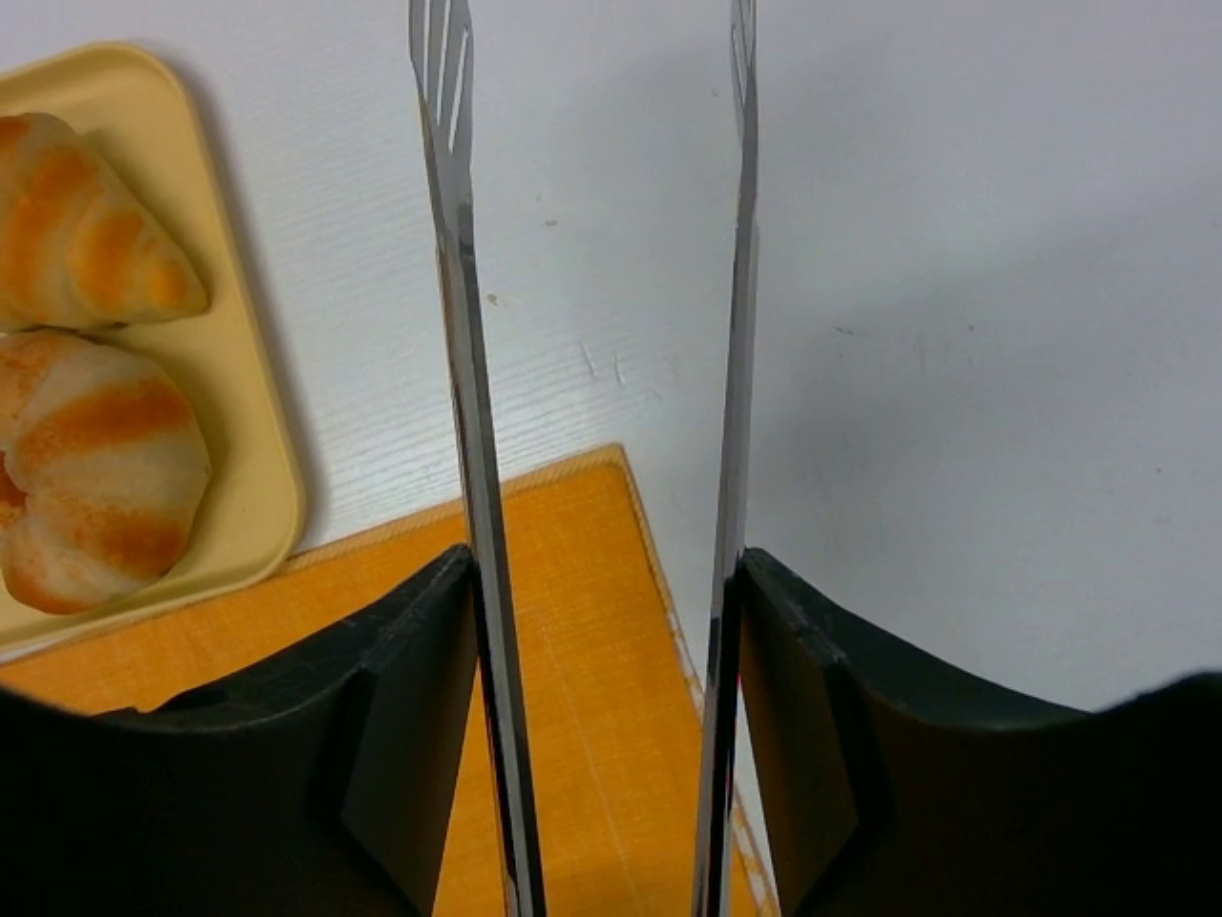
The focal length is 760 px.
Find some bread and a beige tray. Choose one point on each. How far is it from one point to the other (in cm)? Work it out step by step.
Bread: pixel (107, 469), depth ≈ 26.6 cm
Beige tray: pixel (117, 94), depth ≈ 29.8 cm
Offset across the image ≈ 15.1 cm
Depth offset = 29.8 - 26.6 = 3.2 cm
Straight-line distance = √(offset across the image² + depth offset²) = √(15.1² + 3.2²) = 15.4 cm
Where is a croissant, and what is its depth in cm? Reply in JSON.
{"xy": [86, 256], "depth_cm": 27.3}
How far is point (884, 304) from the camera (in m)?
0.28
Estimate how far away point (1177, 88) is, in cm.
27.3
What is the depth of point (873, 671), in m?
0.08
